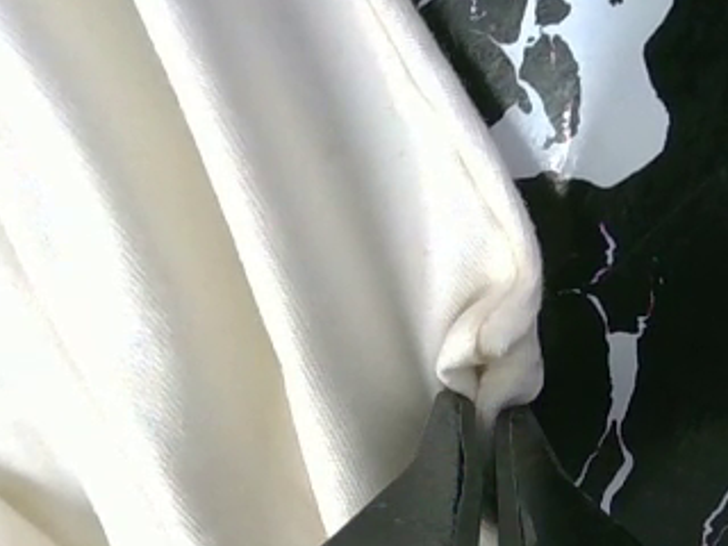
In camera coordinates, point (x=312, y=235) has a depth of 5.6 inches.
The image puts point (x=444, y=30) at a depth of 5.0 inches.
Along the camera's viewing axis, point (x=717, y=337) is 5.1 inches out.
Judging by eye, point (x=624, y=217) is 5.0 inches from the camera.
